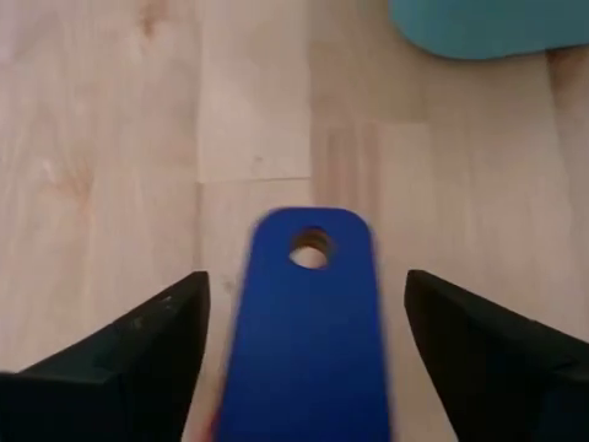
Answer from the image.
From this vantage point, how far off is pixel (372, 84)?

16.4 cm.

What distance separates pixel (355, 21) from the camera?

17.1 cm.

Report the depth value at pixel (469, 33).

14.9 cm.

Pixel (357, 186) is how far from the camera?

15.6 cm.

I'd like to know the distance between pixel (458, 106) and pixel (3, 230).

19.7 cm.

What distance is there between pixel (334, 50) and pixel (357, 186)?

6.0 cm.

